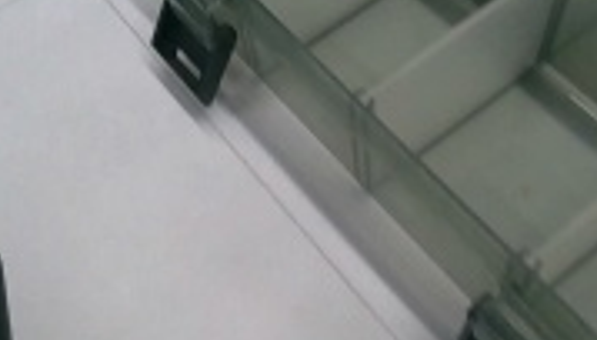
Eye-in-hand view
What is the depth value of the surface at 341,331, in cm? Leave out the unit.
17.4

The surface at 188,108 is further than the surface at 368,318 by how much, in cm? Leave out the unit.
3.6

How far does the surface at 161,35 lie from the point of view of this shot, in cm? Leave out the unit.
20.8

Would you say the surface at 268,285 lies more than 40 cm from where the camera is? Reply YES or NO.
NO

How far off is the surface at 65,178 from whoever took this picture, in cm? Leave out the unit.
20.4

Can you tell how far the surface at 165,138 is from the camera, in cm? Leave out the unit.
20.7

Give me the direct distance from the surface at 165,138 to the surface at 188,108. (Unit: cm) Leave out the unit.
1.1

